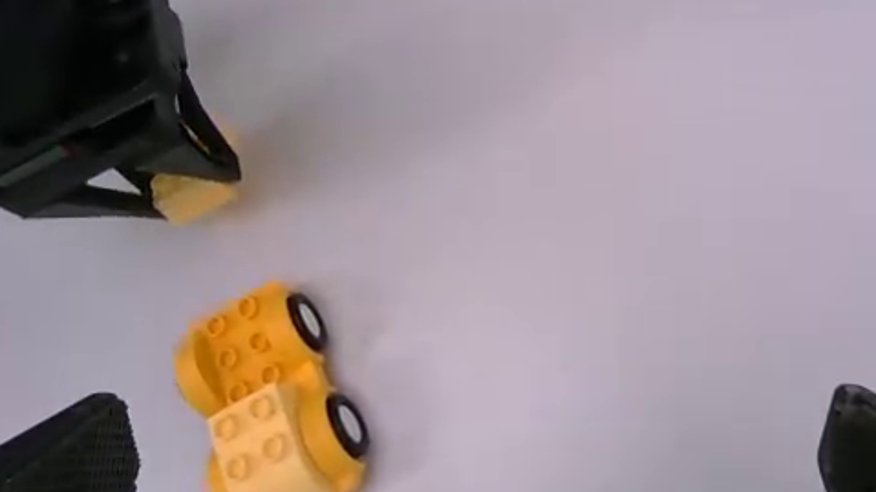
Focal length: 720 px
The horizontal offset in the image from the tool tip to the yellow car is 69 mm left.
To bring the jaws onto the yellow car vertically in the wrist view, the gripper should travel 137 mm down.
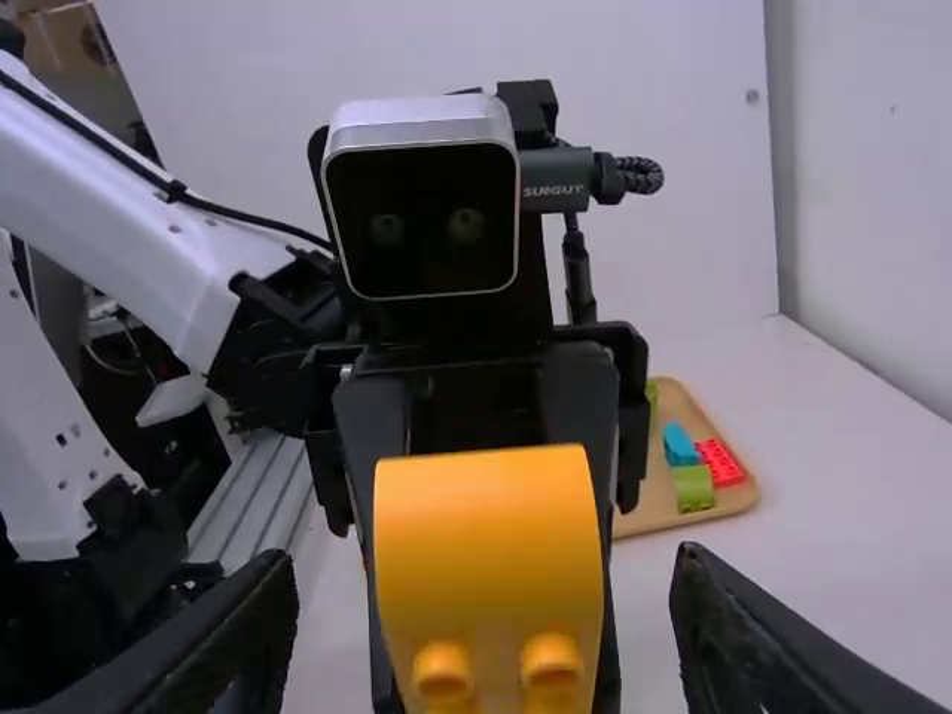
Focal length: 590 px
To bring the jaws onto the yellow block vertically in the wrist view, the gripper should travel 15 mm up.
